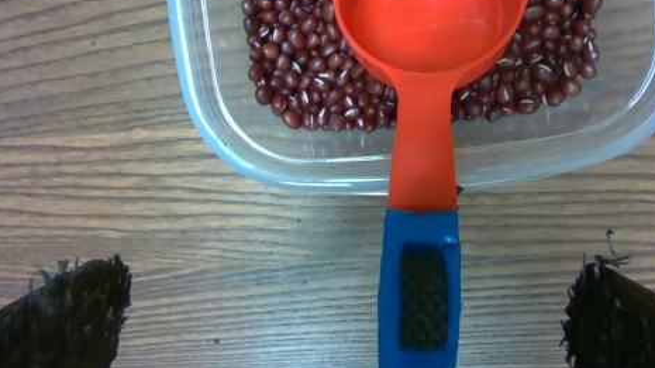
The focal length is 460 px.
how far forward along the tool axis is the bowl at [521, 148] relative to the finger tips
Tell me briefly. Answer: The bowl: 2.2 inches.
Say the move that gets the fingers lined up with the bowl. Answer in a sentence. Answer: Go 2.1 inches to the right and 0.1 inches up.
